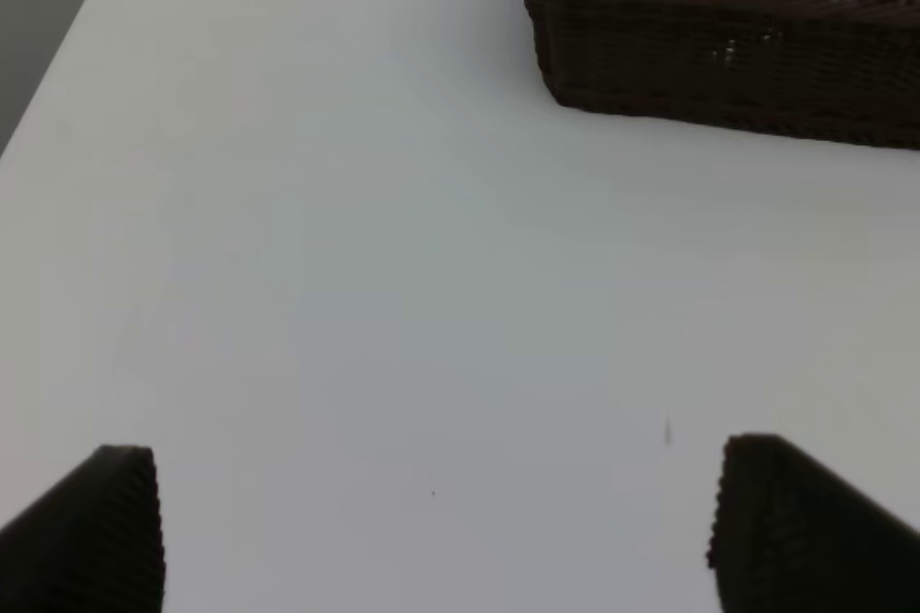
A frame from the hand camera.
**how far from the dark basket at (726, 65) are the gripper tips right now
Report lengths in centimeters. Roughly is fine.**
41

